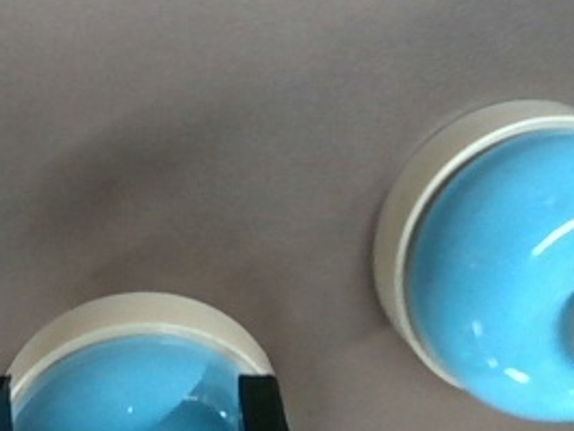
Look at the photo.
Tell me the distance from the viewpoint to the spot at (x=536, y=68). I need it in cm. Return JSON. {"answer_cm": 18.0}
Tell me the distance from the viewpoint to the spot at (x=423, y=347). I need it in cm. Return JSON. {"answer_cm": 17.8}
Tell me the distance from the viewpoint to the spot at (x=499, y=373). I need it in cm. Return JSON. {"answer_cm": 16.2}
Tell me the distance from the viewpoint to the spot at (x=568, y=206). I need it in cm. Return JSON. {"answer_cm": 15.6}
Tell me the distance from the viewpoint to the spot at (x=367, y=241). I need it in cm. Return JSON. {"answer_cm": 18.5}
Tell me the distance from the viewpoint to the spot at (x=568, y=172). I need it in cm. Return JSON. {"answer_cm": 15.8}
